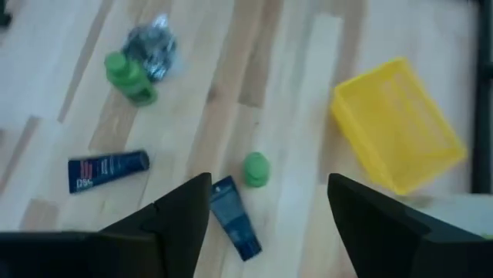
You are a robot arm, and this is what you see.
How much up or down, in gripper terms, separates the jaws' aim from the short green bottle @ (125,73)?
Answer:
1.2 inches up.
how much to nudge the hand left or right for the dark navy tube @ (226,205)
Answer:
1.4 inches left.
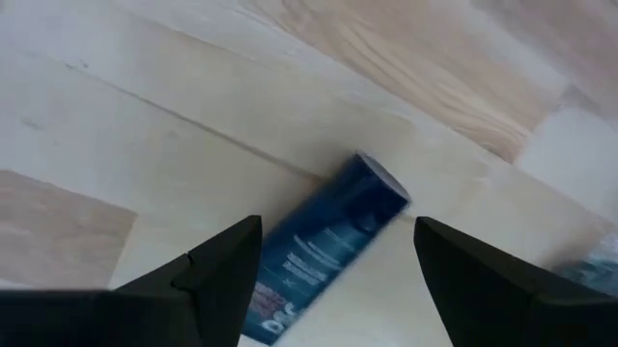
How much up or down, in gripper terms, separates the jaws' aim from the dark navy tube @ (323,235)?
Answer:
0.3 inches down.
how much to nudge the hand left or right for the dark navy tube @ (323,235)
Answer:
0.2 inches left.
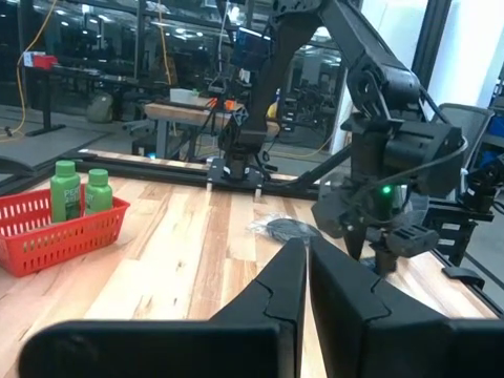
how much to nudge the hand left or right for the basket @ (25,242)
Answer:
11.1 inches left.
